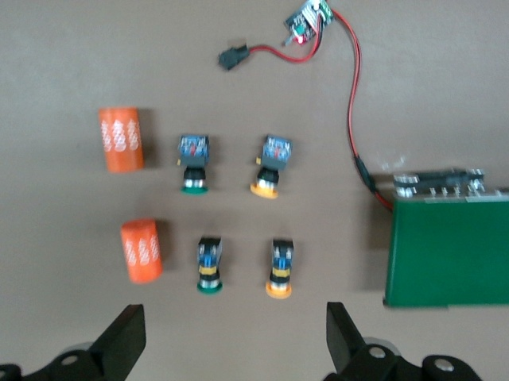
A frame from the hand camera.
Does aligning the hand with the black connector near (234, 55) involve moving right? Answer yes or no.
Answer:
No
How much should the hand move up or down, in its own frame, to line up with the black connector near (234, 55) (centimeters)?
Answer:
21.2 cm up
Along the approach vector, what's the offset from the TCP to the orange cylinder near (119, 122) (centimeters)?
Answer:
22.2 cm
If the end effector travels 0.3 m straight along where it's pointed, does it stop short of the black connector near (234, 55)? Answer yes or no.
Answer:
No
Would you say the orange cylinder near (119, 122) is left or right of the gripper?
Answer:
Left
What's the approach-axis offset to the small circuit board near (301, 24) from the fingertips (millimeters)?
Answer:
227 mm
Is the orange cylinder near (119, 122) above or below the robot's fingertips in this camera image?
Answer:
Above
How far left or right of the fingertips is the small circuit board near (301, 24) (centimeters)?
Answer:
6.3 cm to the right
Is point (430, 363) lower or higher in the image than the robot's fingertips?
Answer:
Lower
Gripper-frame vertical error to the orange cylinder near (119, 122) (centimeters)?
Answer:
13.1 cm up
